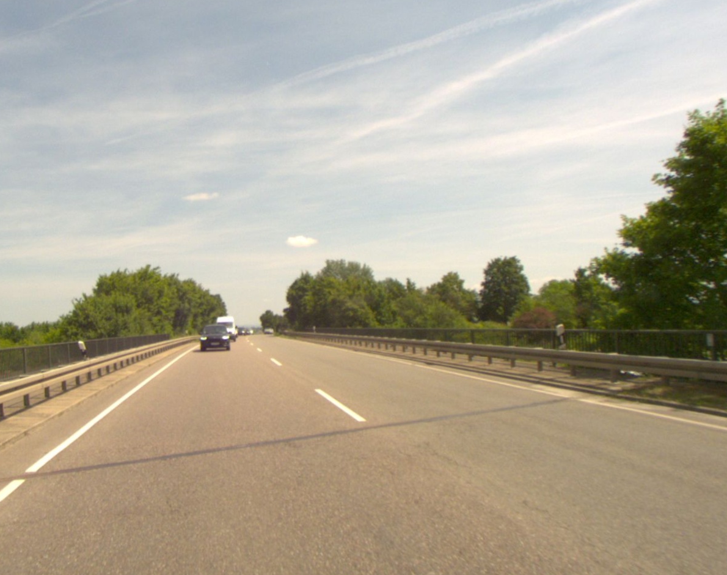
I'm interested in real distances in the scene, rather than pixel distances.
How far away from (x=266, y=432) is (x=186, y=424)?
4.44 feet

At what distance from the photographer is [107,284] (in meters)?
54.2

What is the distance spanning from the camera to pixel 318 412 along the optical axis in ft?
36.6

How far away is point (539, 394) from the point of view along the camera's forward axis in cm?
1409

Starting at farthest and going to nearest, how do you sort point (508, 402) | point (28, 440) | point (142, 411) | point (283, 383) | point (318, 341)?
point (318, 341)
point (283, 383)
point (508, 402)
point (142, 411)
point (28, 440)

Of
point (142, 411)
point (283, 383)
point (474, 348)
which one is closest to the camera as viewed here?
point (142, 411)

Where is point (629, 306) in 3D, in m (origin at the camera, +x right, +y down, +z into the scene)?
(7.06, 0.64, 18.54)

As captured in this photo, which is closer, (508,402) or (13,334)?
(508,402)

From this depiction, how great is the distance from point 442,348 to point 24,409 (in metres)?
17.6

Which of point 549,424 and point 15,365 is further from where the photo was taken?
point 15,365

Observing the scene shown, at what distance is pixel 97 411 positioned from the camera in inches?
395

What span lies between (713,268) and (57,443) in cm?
1487

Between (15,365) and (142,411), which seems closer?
(142,411)

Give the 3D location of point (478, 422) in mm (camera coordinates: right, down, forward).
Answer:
(1797, 2382, 10434)

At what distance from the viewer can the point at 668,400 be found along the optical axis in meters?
11.8

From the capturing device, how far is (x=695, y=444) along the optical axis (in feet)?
29.5

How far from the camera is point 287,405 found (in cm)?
1204

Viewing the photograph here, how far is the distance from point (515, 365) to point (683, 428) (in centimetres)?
605

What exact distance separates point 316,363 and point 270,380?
780 centimetres

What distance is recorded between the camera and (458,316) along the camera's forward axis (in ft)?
275

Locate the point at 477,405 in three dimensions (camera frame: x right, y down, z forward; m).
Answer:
(2.13, 2.49, 12.48)

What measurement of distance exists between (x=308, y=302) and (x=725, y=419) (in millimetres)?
63650

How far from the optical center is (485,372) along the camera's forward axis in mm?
19239
